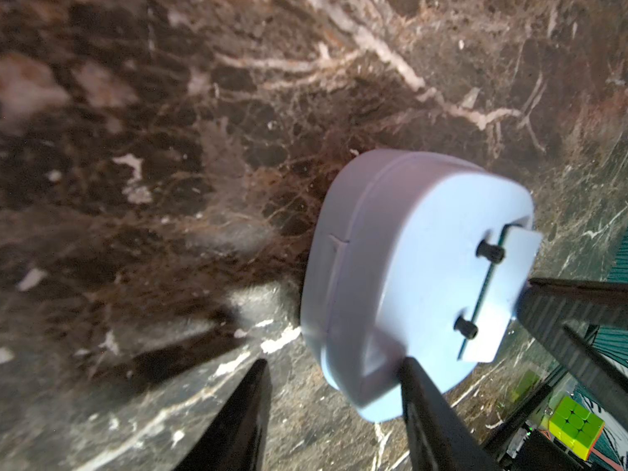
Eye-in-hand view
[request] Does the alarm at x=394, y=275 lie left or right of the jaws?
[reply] I'm going with right.
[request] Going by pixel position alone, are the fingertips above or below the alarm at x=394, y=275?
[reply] The fingertips appear below the alarm at x=394, y=275 in the photo.
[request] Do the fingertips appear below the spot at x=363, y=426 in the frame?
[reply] No.
